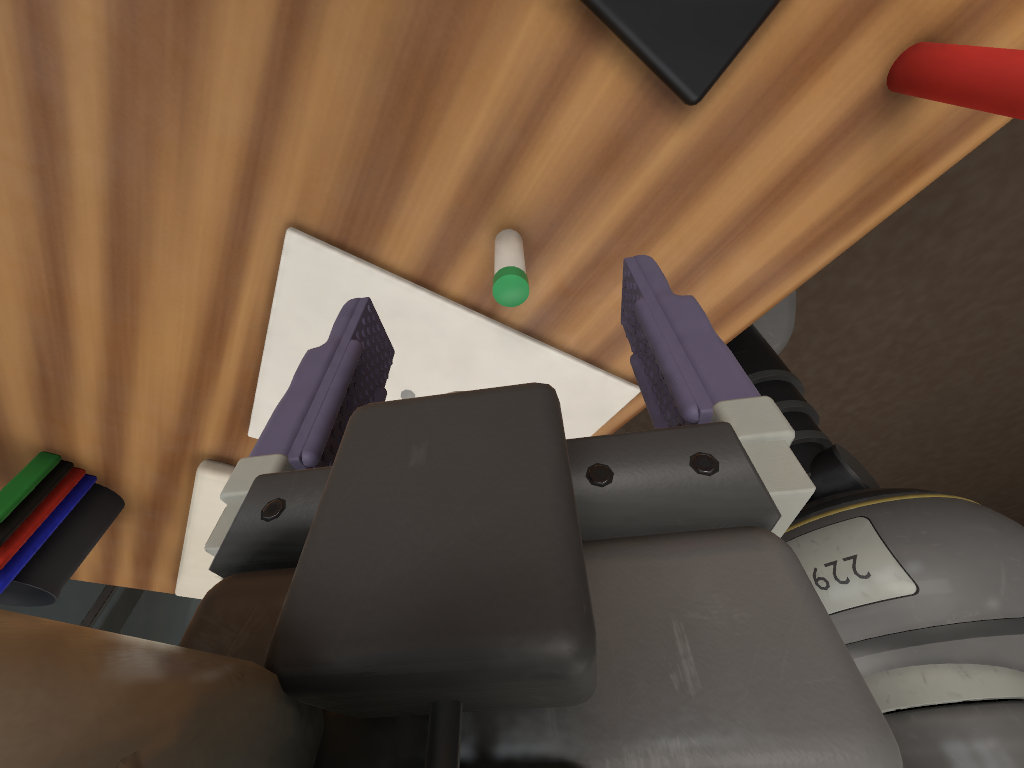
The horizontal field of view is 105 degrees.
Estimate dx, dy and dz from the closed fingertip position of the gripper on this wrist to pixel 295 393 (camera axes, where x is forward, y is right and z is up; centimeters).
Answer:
(-4.2, -5.7, -3.3)

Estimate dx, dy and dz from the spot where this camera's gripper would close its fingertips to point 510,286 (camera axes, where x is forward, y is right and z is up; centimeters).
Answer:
(7.3, 0.4, 2.7)

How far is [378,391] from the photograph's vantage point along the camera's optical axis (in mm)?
144

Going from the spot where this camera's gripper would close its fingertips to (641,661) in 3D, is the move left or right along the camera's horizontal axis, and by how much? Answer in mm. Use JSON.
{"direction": "right", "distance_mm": 21}

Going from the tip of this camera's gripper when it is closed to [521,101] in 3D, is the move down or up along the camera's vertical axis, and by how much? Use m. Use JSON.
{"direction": "up", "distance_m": 0.131}

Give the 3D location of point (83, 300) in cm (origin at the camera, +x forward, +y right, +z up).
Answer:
(30.3, -33.0, 6.4)

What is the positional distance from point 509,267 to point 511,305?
0.022 m

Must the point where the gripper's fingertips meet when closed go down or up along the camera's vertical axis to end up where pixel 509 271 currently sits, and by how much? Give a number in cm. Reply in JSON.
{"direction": "up", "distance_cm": 3.5}

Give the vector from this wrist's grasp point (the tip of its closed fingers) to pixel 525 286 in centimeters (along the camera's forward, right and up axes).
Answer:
(7.5, 1.3, 2.7)

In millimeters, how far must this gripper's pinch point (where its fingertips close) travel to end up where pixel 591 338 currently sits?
201

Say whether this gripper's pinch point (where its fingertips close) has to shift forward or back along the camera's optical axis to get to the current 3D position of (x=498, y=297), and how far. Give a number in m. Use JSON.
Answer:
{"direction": "forward", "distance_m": 0.079}

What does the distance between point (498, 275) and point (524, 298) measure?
2.1 centimetres

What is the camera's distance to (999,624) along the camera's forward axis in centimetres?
39.0

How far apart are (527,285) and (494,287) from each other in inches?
0.76

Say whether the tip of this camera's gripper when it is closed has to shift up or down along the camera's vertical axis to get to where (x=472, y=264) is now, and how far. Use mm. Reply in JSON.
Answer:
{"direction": "up", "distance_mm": 59}

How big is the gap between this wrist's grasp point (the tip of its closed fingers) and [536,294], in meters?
0.162

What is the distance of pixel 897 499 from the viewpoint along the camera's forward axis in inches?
18.81

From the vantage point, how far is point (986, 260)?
3.811 feet

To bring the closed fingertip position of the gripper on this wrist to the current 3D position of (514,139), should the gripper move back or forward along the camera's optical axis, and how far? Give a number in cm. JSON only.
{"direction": "forward", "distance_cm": 8.1}

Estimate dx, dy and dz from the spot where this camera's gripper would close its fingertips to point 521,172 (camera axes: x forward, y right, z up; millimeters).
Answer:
(94, 11, 104)
